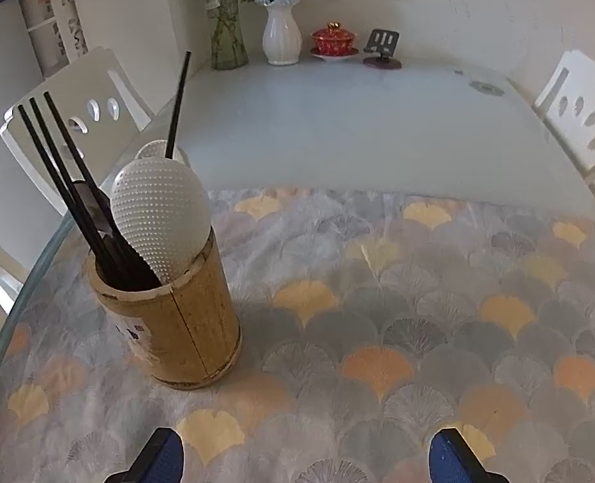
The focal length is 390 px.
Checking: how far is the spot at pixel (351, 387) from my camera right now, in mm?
The camera sees the spot at pixel (351, 387) at a depth of 295 millimetres.

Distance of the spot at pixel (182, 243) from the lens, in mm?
Seen from the camera, the spot at pixel (182, 243) lies at a depth of 234 millimetres.

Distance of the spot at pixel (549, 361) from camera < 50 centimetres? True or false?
True.

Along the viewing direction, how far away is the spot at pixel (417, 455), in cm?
The spot at pixel (417, 455) is at a depth of 24.9 centimetres.

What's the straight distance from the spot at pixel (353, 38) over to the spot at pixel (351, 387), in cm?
The distance of the spot at pixel (353, 38) from the spot at pixel (351, 387) is about 87.8 centimetres.

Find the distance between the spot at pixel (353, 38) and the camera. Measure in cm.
Along the camera's viewing axis, the spot at pixel (353, 38) is 89.3 centimetres out.

